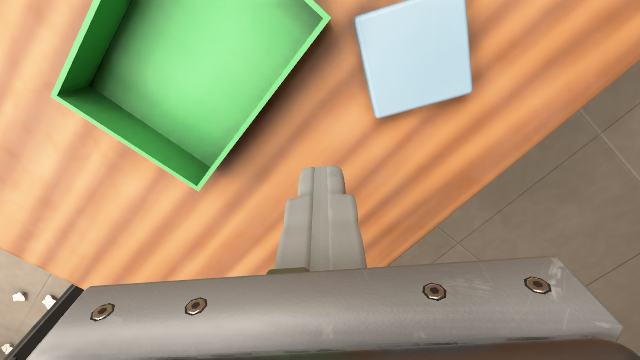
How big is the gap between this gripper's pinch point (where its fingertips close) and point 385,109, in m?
0.094

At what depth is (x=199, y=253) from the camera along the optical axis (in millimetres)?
308

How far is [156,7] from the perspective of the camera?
0.693ft

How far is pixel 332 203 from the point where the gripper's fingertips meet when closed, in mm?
39

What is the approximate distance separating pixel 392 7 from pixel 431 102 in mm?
66

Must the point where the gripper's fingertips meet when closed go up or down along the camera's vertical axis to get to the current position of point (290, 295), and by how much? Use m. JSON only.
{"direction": "down", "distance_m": 0.023}

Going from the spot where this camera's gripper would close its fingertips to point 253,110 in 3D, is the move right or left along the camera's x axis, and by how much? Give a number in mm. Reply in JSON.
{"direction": "left", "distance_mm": 48}

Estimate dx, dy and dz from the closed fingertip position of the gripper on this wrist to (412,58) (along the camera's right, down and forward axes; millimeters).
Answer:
(59, -81, 50)

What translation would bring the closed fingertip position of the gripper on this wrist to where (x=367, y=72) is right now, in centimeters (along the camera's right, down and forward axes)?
(3.0, -7.3, 5.4)

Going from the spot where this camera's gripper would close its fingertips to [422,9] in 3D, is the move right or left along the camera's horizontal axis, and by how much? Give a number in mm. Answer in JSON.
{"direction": "right", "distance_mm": 61}

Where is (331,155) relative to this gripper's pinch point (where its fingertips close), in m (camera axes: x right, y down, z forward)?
(0.008, -0.022, 0.097)

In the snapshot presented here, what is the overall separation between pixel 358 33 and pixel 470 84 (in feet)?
0.272

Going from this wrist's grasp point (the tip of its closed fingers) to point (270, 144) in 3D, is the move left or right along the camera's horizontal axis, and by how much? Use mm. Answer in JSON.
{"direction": "left", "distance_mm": 40}

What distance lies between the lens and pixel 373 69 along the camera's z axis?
0.711ft

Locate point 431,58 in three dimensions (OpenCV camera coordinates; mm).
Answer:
(72, -79, 213)

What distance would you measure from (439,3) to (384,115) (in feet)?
0.244

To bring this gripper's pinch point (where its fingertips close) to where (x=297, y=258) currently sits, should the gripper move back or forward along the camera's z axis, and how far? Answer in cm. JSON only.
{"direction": "back", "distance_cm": 6.4}

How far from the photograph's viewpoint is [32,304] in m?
1.505

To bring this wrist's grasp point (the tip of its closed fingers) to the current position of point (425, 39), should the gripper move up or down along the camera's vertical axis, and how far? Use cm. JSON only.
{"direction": "up", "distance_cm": 9.1}

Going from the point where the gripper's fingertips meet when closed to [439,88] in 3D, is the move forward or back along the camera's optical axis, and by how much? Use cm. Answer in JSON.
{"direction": "forward", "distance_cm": 5.8}
